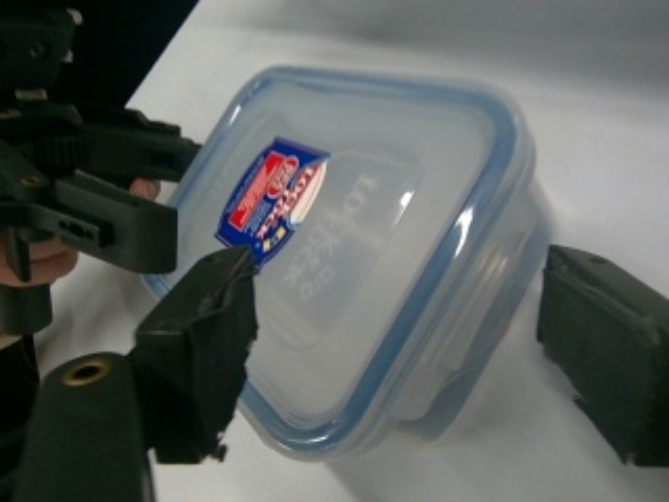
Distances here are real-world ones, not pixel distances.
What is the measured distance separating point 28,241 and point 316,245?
12.0 centimetres

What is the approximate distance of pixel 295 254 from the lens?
0.379 ft

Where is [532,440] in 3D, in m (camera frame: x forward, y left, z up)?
(0.112, -0.050, -0.048)

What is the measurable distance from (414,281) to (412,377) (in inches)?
0.78

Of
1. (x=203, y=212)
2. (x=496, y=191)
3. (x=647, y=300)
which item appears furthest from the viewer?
(x=203, y=212)

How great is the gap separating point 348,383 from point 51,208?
117mm

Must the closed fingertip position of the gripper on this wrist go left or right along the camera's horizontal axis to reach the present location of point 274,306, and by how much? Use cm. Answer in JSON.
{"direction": "left", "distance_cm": 2.9}

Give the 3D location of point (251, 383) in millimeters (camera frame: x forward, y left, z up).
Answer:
(101, 18, -29)

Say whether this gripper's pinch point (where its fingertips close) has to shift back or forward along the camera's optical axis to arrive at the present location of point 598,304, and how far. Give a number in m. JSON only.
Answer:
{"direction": "back", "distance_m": 0.037}

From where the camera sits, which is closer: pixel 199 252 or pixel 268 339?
pixel 268 339

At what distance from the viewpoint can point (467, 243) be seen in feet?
0.29

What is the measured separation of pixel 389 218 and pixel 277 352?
40 millimetres

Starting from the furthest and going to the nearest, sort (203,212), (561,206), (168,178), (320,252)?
(168,178)
(203,212)
(561,206)
(320,252)

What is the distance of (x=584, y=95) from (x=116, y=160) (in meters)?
0.19

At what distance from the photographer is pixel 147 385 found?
69 mm

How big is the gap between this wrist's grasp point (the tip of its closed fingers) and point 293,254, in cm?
2.6

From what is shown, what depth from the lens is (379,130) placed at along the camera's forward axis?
114 mm

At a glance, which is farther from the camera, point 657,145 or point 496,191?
point 657,145

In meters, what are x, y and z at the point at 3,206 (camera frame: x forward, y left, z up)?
(0.148, 0.104, 0.014)

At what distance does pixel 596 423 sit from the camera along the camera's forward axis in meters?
0.08

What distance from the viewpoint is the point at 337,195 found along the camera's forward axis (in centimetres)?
11.4

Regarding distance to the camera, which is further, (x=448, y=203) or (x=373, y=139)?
(x=373, y=139)

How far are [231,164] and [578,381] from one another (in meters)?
0.12

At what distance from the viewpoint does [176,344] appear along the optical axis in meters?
0.07

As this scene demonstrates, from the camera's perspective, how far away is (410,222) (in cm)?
9.7

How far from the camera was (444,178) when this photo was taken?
0.10 m

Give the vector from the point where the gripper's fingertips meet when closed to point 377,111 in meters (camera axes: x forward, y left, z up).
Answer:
(0.006, 0.004, 0.043)
